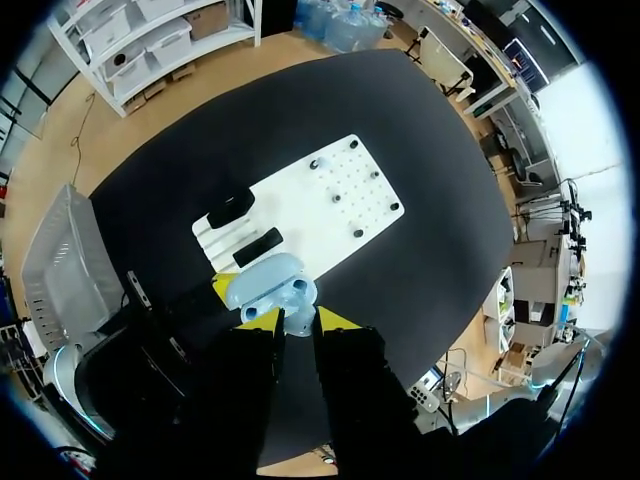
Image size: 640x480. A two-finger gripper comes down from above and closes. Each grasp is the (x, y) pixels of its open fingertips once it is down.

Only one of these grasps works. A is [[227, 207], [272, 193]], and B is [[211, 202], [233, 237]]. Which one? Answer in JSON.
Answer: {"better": "B", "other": "finger_hits_object"}

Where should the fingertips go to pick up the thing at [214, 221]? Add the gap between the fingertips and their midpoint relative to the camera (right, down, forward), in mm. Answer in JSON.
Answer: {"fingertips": [[225, 197], [241, 227]], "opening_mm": 49, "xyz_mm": [-99, -28, 271]}

